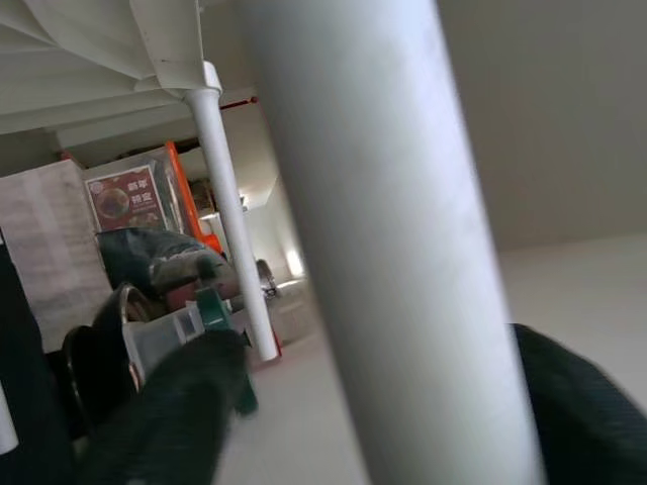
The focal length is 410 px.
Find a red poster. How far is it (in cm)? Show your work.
Location: (124, 197)
Endpoints: (94, 212), (157, 196)
Span in pixels = √((157 − 94)² + (212 − 196)²) = 65 px
Actual span ≈ 17.6 cm
Depth = focal length × actual span / span in pixels = 410 × 17.6 / 65 = 111.0 cm
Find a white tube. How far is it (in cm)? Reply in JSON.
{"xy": [360, 100], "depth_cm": 6.9}
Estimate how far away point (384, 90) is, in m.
0.070
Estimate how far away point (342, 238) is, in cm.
7.2
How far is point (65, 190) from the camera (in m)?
1.131
